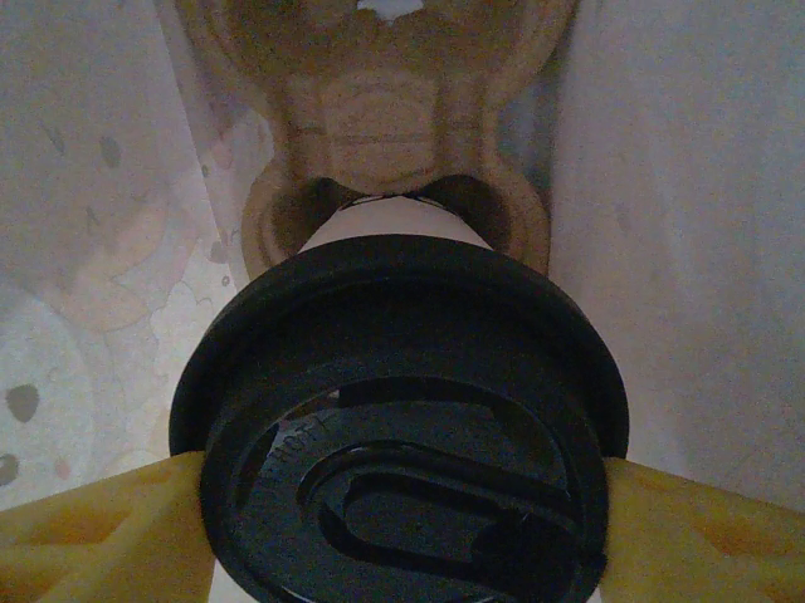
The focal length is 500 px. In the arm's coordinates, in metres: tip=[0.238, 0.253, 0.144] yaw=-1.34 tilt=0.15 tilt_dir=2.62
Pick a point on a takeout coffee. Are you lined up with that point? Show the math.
Takeout coffee: at (400, 415)
Where the gripper would land: (407, 478)
Error right in the image ≈ -0.001 m
Error up in the image ≈ 0.024 m
Image right, in the arm's axes = (cos(yaw), sin(yaw)) = (cos(-1.34), sin(-1.34)) = (0.229, -0.973)
Image up, in the arm's axes = (-sin(yaw), cos(yaw)) = (0.973, 0.229)
Move = error right × image right + error up × image up = -0.001 × (0.229, -0.973) + 0.024 × (0.973, 0.229) = (0.023, 0.006) m
New position = tip + move = (0.238, 0.253) + (0.023, 0.006) = (0.261, 0.259) m
Distance to move = √(0.023² + 0.006²) = 0.024 m
Lined up (within 0.02 m)? 0.024 ≥ 0.02, so no
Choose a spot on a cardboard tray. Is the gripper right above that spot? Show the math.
Cardboard tray: at (384, 113)
Where the gripper would land: (407, 478)
Error right in the image ≈ -0.022 m
Error up in the image ≈ 0.039 m
Image right, in the arm's axes = (cos(yaw), sin(yaw)) = (cos(-1.34), sin(-1.34)) = (0.229, -0.973)
Image up, in the arm's axes = (-sin(yaw), cos(yaw)) = (0.973, 0.229)
Move = error right × image right + error up × image up = -0.022 × (0.229, -0.973) + 0.039 × (0.973, 0.229) = (0.033, 0.030) m
New position = tip + move = (0.238, 0.253) + (0.033, 0.030) = (0.271, 0.283) m
Distance to move = √(0.033² + 0.030²) = 0.045 m
Lined up (within 0.02 m)? 0.045 ≥ 0.02, so no
